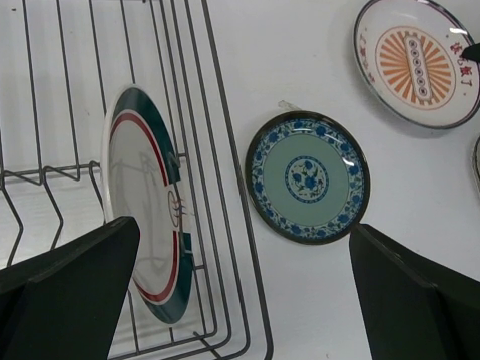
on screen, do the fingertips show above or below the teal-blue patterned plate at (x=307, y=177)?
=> Below.
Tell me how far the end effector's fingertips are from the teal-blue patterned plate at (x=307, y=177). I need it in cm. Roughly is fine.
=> Approximately 30 centimetres.
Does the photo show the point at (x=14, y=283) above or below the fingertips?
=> Below.
